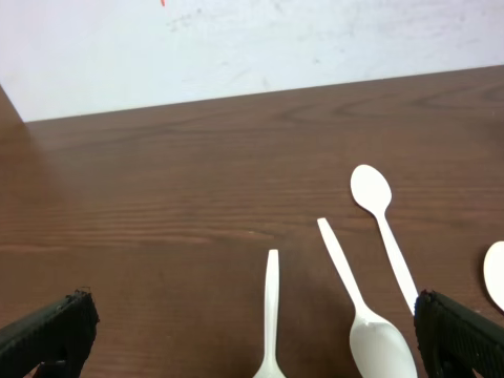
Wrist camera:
Input: From the wrist camera's view, which side of the white handle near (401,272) faces away from the gripper: left or right?
a: left
b: right
Output: b: right
Input: To remove the white handle from the shot by discarding one half, left or right, which half goes?
a: left
b: right
Output: b: right
